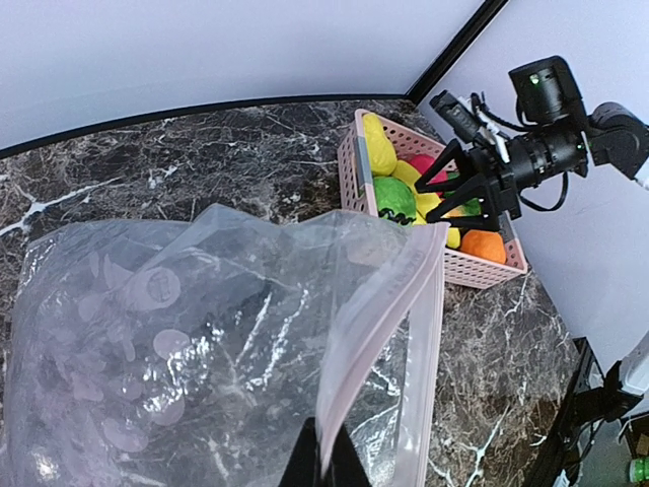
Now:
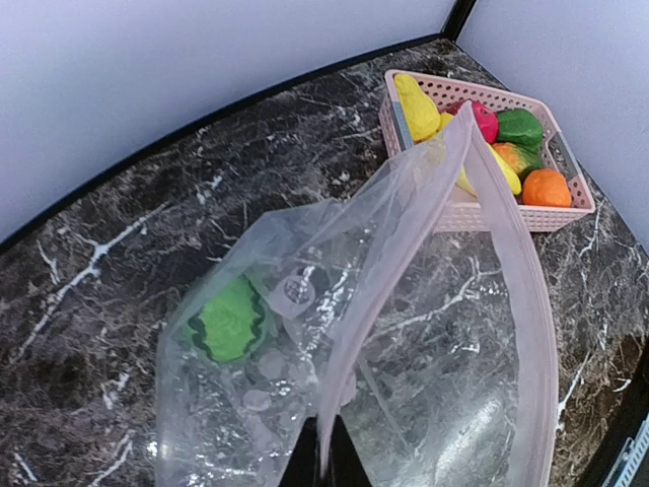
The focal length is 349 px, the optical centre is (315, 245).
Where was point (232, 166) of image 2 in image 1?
[190, 161]
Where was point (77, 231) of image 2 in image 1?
[17, 182]
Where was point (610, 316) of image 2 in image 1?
[530, 375]
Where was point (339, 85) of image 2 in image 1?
[305, 115]
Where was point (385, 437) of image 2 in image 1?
hidden
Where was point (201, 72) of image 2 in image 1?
[185, 63]
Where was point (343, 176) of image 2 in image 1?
[294, 196]
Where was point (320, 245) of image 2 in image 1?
[262, 256]
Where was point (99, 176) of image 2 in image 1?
[55, 135]
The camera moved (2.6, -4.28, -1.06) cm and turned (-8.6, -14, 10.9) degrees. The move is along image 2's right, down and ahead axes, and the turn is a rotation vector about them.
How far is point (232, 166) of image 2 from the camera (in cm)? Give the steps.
In image 1: (190, 161)
Lens distortion: too large to triangulate
Depth by eye ≈ 41.3 cm
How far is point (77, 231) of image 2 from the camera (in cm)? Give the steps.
In image 1: (17, 182)
Lens distortion: too large to triangulate
Depth by eye ≈ 35.0 cm
